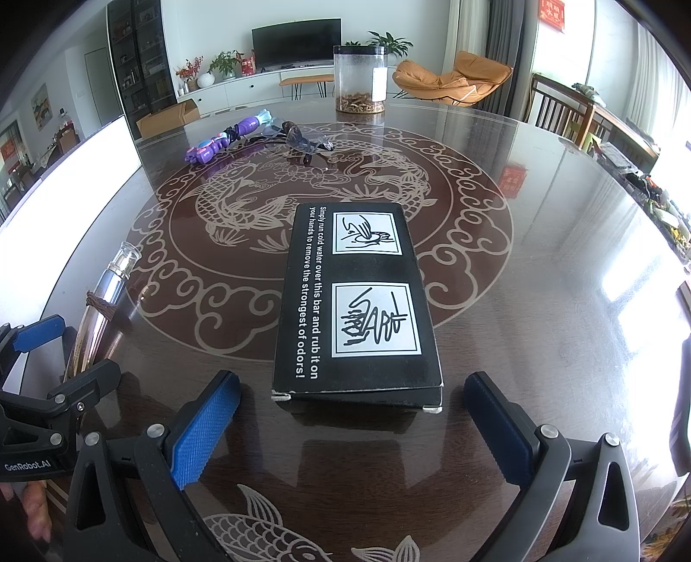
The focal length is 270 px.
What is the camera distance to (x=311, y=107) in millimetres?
378

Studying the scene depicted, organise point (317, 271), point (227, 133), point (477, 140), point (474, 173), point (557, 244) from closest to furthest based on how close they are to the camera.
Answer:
1. point (317, 271)
2. point (557, 244)
3. point (474, 173)
4. point (227, 133)
5. point (477, 140)

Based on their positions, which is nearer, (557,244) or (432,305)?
(432,305)

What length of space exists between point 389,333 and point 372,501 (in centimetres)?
7.1

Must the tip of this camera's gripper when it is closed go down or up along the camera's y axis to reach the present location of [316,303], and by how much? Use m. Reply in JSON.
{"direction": "up", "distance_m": 0.034}

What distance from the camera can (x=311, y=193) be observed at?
0.20m

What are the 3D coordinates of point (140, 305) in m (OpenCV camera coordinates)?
(-0.143, 0.005, 0.140)

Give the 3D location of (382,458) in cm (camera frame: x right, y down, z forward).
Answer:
(1.3, 6.6, 9.6)

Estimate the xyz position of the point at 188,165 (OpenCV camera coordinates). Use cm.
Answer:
(-20.5, -16.7, 26.1)

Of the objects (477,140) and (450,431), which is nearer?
(450,431)

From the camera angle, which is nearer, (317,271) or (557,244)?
(317,271)

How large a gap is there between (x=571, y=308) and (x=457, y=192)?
0.443 ft

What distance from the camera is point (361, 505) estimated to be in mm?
84

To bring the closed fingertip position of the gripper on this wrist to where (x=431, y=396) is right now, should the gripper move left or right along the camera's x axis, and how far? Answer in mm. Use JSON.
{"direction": "right", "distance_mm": 26}

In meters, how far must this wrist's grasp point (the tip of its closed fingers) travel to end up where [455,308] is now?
0.07

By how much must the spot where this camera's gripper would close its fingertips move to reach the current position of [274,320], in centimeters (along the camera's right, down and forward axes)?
(-4.0, -2.4, 0.5)

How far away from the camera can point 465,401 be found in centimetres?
10.6

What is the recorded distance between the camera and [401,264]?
0.11 meters

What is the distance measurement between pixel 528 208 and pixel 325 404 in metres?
0.25

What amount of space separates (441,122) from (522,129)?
0.23m

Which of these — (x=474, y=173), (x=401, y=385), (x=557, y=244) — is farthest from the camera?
(x=474, y=173)

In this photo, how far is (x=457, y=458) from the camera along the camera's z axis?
9.3cm

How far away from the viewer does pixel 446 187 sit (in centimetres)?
21.0

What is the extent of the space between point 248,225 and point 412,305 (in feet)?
0.46

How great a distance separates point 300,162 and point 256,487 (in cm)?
26.2

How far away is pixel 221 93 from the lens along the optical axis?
75.80 inches

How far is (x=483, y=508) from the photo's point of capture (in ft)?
0.26
